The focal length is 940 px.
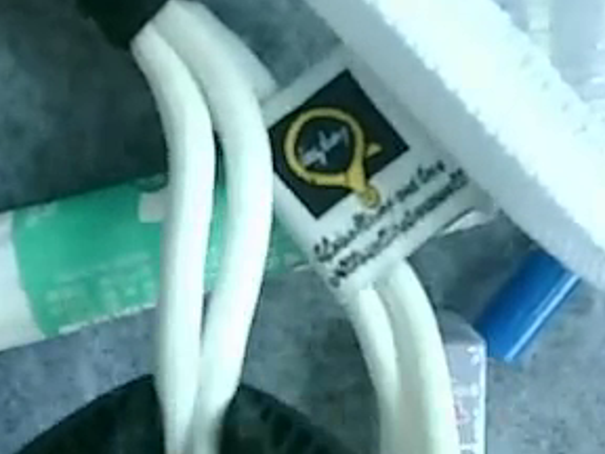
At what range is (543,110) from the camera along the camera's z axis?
0.11 metres

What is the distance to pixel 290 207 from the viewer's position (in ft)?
0.42

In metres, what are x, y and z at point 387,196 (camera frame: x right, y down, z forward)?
(0.012, -0.004, 0.129)

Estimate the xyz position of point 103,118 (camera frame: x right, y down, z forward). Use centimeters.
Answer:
(-3.1, -1.7, 14.4)

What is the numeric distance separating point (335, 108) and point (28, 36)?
0.05 meters

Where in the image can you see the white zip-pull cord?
(188,181)

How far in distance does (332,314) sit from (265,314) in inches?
0.44

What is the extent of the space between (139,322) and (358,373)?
0.04 meters

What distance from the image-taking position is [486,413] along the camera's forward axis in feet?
0.55

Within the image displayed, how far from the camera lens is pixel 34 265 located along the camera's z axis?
13.0cm

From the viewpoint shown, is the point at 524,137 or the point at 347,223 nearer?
the point at 524,137

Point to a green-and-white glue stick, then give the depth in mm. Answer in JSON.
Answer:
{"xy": [59, 276], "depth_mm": 131}

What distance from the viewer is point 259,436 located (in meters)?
0.12

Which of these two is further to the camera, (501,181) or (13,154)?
(13,154)

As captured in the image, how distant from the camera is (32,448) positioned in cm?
10.8

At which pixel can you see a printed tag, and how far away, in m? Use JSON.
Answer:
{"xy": [366, 169], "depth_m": 0.129}

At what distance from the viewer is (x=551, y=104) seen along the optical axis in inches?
4.20

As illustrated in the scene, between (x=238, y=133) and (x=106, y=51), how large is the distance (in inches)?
1.24

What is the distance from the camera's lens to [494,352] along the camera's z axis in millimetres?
153
